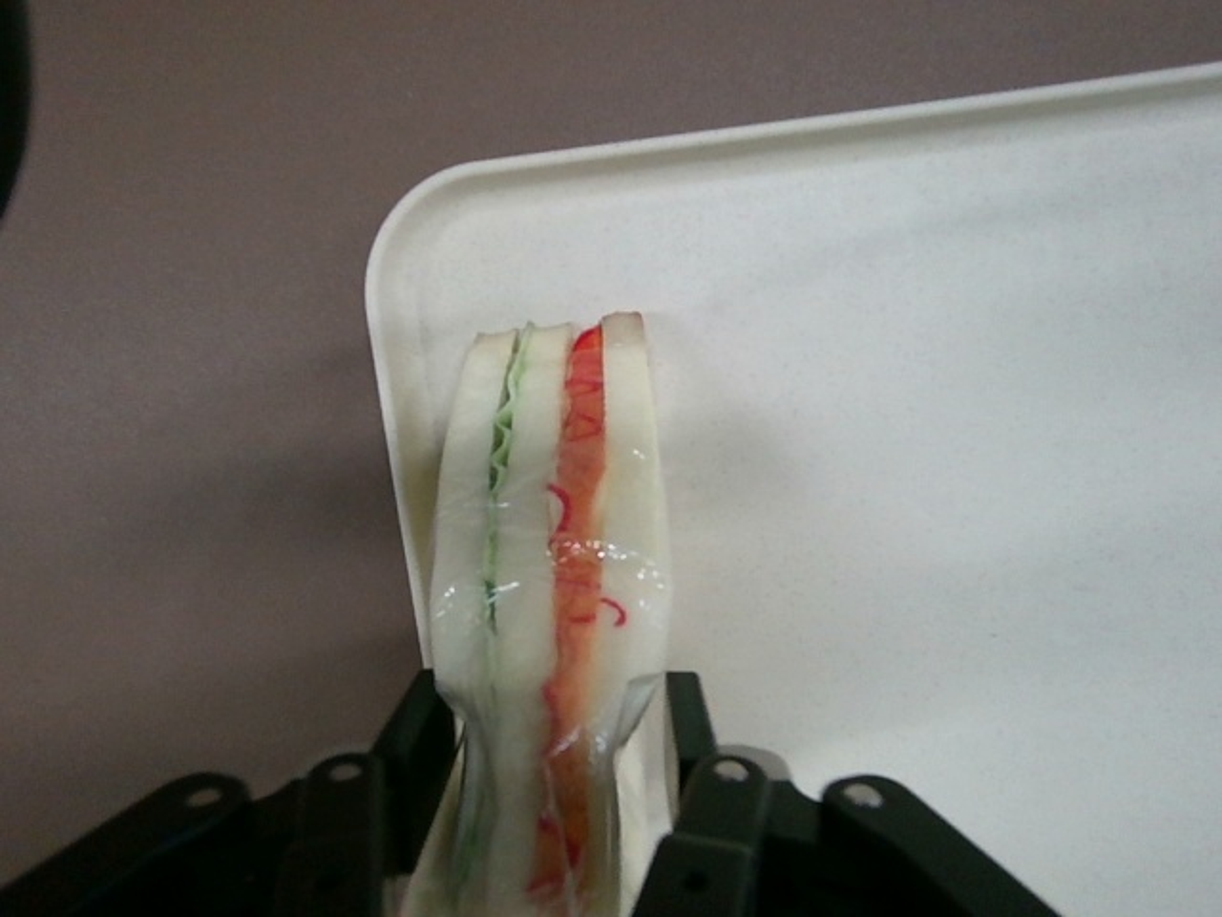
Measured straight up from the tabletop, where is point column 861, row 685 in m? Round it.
About 0.00 m
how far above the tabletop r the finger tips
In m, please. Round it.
About 0.06 m
